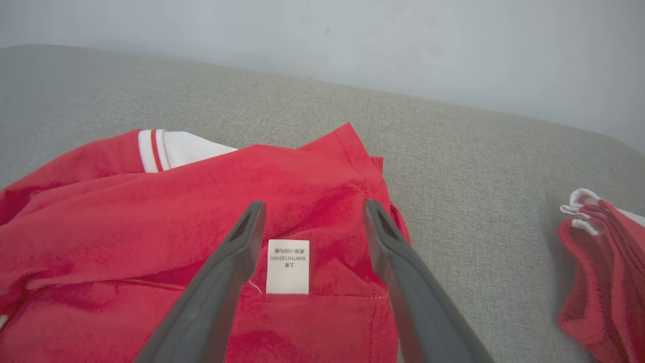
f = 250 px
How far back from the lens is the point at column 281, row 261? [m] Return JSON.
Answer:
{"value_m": 0.150}
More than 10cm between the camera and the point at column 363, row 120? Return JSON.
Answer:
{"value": true}
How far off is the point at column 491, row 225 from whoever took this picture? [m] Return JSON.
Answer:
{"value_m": 0.205}
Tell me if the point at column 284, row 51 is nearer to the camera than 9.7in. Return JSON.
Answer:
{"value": false}
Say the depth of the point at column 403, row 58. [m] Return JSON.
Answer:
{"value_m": 0.400}
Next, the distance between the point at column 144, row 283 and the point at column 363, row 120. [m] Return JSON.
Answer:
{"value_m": 0.244}
